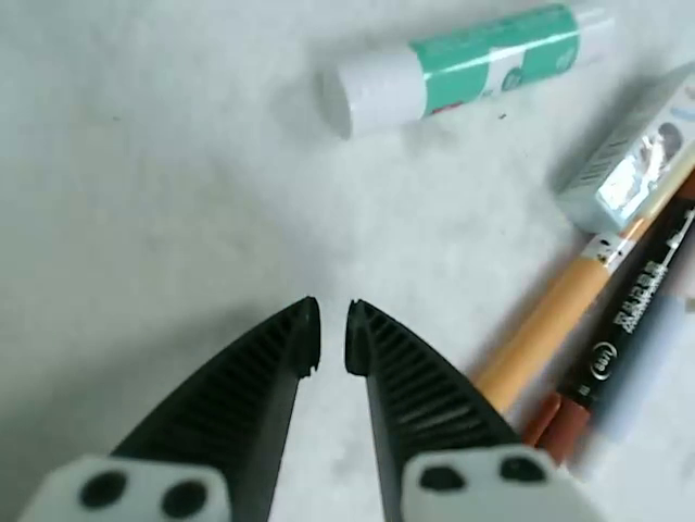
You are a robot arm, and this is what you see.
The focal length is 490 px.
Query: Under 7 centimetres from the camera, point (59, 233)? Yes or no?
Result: No.
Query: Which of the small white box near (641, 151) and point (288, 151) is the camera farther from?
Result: The small white box near (641, 151).
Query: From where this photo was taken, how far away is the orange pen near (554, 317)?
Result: ~18.2 centimetres.
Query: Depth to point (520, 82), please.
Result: ~17.4 centimetres.
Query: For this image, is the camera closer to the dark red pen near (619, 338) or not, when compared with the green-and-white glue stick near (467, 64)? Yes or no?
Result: No.
